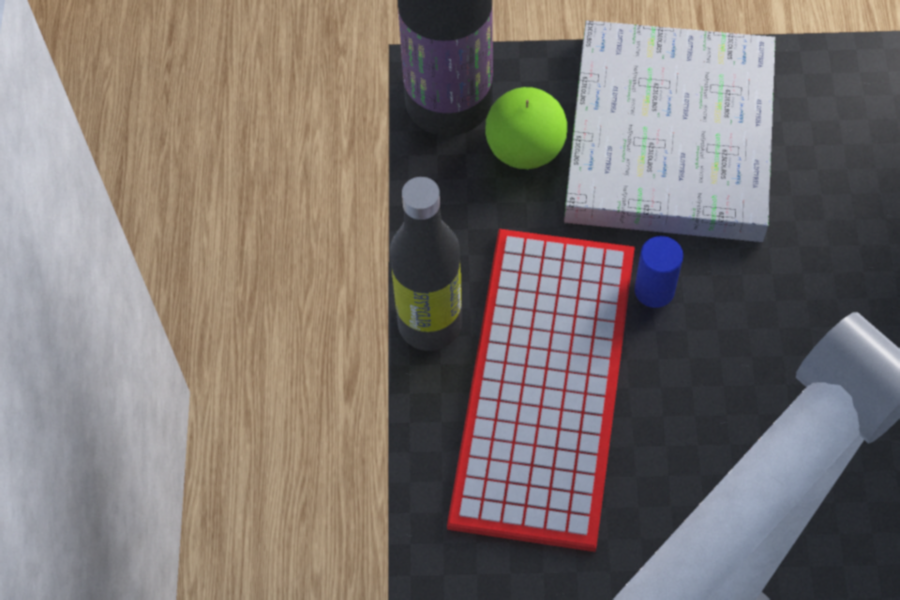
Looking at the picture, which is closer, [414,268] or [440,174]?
[414,268]

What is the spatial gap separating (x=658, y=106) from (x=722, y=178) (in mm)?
101

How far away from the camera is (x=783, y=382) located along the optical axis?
4.635 feet

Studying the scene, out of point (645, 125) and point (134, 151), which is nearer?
point (645, 125)

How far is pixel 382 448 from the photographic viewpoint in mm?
2341

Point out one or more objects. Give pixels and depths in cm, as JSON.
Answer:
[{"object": "cylinder", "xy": [658, 271], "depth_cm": 138.9}, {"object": "box", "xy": [672, 131], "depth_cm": 150.3}]

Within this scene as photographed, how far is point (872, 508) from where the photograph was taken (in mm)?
1355

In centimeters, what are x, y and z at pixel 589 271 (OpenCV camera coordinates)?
(13.1, -2.7, 145.1)

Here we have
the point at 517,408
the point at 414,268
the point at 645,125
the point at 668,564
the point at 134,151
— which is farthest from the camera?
the point at 134,151

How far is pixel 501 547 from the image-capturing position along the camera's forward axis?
4.415 feet

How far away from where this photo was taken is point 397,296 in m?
1.37

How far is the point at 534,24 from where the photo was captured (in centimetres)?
270.3

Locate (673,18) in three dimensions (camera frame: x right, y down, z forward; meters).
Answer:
(0.391, -0.492, 2.703)

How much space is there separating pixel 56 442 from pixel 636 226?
64.1 cm

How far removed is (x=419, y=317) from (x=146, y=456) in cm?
80.4

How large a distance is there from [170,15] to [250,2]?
0.471ft

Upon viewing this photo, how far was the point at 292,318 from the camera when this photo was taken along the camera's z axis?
8.026ft

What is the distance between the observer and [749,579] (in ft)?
3.68
